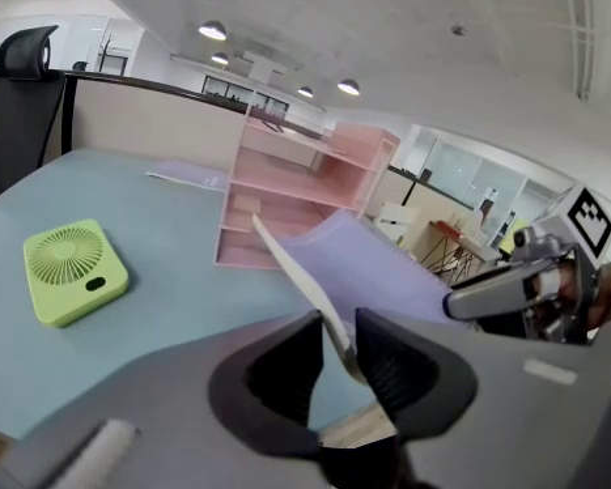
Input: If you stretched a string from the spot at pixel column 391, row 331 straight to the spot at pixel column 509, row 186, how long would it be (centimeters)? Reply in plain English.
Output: Straight-line distance, the spot at pixel column 391, row 331 to the spot at pixel column 509, row 186: 547.8 centimeters.
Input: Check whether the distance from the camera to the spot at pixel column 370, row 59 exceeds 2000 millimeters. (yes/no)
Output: Yes
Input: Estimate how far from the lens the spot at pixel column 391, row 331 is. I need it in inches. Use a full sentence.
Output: Along the camera's viewing axis, the spot at pixel column 391, row 331 is 3.2 inches out.
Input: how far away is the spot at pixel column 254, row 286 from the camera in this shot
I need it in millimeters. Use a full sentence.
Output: The camera sees the spot at pixel column 254, row 286 at a depth of 333 millimeters.
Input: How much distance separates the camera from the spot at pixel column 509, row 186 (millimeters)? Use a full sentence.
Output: The range from the camera to the spot at pixel column 509, row 186 is 2913 millimeters.
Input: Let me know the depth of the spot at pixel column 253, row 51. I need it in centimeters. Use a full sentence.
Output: The spot at pixel column 253, row 51 appears at a camera distance of 395.0 centimeters.
